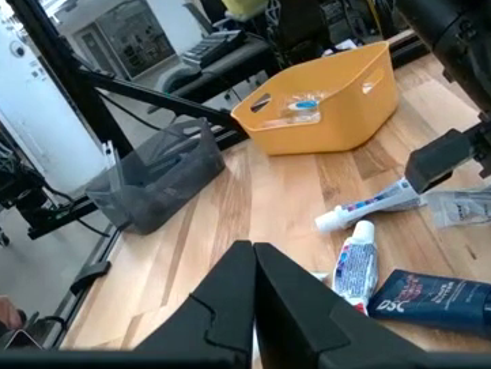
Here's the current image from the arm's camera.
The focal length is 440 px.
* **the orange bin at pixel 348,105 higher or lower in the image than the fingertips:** higher
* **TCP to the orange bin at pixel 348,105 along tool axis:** 15.7in
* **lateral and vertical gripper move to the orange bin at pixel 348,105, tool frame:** 5.6in right, 1.4in down
